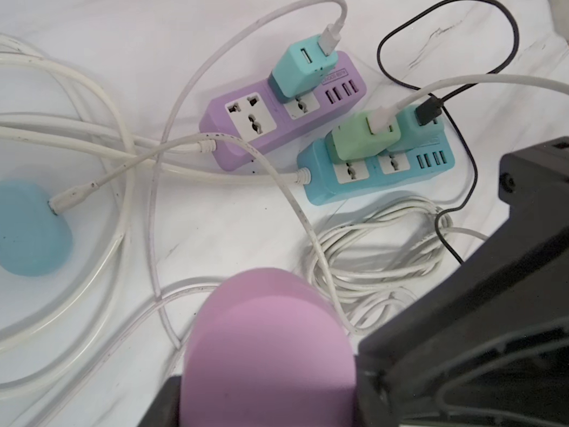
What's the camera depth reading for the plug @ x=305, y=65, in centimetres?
About 26.9 centimeters
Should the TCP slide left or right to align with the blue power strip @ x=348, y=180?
Right
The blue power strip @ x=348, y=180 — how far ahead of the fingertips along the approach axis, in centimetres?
About 21.6 centimeters
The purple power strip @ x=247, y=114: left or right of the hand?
Left
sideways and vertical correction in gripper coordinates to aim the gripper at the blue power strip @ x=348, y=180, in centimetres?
6.6 centimeters right, 4.3 centimeters down
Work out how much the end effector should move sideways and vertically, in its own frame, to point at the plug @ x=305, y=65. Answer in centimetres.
2.6 centimeters right, 4.4 centimeters up
